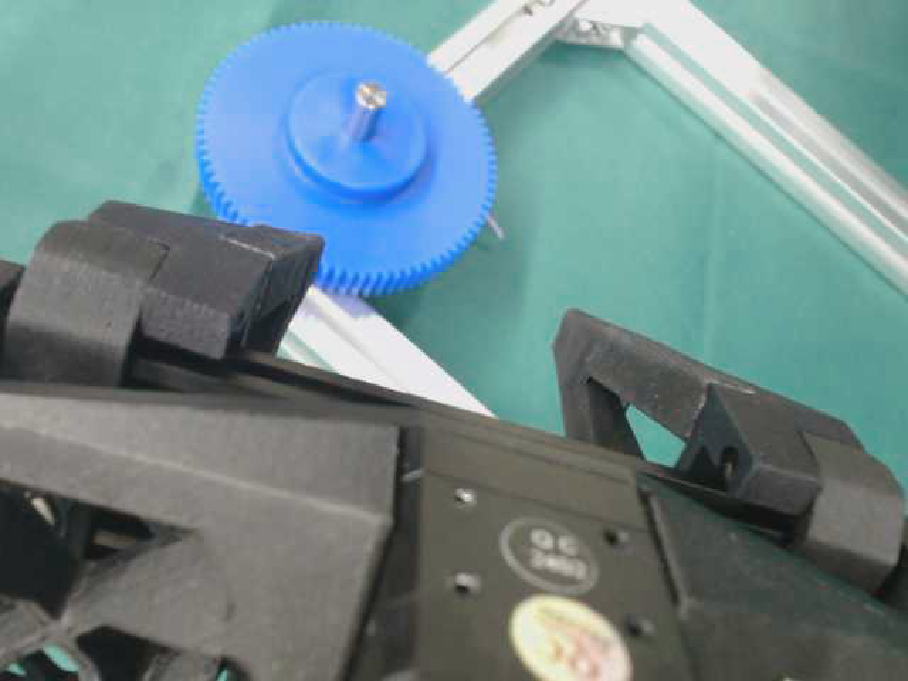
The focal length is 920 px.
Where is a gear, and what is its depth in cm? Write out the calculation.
Pixel: (346, 156)
Endpoints: (219, 65), (473, 241)
Span in pixels = sqrt((473 - 219)^2 + (241 - 65)^2) = 309 px
Physical span: about 11.8 cm
Distance from the camera = focal length * physical span / span in pixels = 920 * 11.8 / 309 = 35.1 cm
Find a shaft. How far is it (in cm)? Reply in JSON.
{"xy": [365, 108], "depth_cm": 32.9}
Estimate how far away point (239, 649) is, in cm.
9.1
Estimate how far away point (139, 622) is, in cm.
9.6
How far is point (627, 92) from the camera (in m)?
0.453
